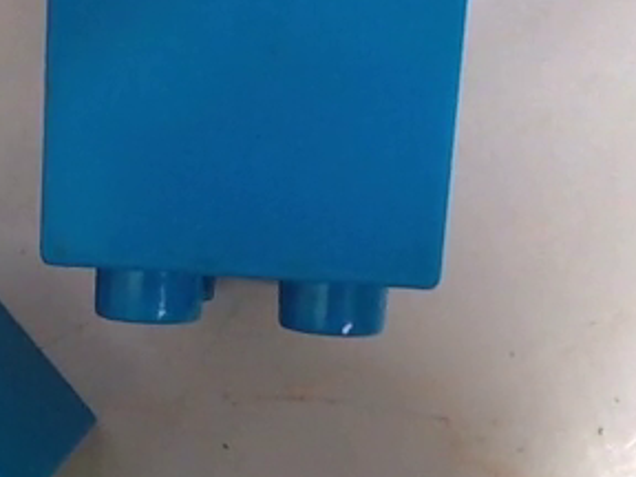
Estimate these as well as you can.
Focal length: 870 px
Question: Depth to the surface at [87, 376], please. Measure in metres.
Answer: 0.099 m.

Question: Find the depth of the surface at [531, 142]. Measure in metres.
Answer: 0.100 m.

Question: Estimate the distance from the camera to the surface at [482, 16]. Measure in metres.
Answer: 0.099 m.

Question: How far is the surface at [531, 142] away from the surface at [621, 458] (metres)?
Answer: 0.038 m.

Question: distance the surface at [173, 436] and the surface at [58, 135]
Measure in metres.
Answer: 0.045 m.

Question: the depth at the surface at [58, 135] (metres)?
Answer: 0.067 m.

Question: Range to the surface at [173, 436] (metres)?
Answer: 0.099 m.

